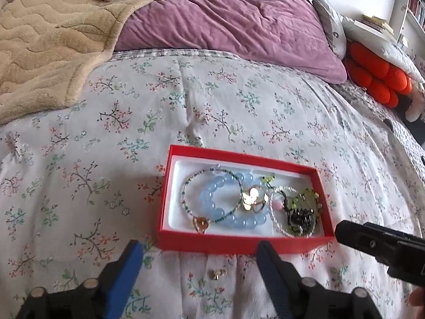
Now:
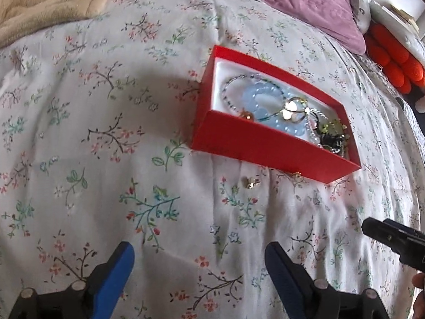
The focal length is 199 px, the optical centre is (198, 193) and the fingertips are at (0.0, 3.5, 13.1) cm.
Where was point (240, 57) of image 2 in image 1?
[198, 151]
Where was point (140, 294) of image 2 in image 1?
out of view
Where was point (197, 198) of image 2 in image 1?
[166, 294]
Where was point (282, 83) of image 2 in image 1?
[245, 167]
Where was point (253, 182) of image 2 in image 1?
[218, 274]
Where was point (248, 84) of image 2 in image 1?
[207, 180]
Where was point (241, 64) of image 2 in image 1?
[200, 158]
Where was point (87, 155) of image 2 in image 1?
[75, 259]
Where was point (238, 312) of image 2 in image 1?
out of view
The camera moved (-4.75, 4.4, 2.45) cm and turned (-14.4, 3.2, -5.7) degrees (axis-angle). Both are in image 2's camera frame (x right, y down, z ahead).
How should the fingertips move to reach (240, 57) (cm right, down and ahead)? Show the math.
In image 1: (198, 151)
Lens distortion: too large to triangulate
Depth by eye ≈ 16.3 cm
Right of the camera ≈ 4.3 cm
Down from the camera ≈ -13.7 cm
Offset = (right, down, depth) - fingertips = (4.3, -13.7, 16.3) - (0.0, 3.5, 13.1) = (4.3, -17.2, 3.2) cm
Between the fingers? no
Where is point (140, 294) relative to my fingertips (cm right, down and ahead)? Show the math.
In image 1: out of view, so can't triangulate
Depth by eye ≈ 13.2 cm
Right of the camera ≈ -4.4 cm
Down from the camera ≈ 7.6 cm
Offset = (right, down, depth) - fingertips = (-4.4, 7.6, 13.2) - (0.0, 3.5, 13.1) = (-4.4, 4.1, 0.1) cm
Between the fingers? no
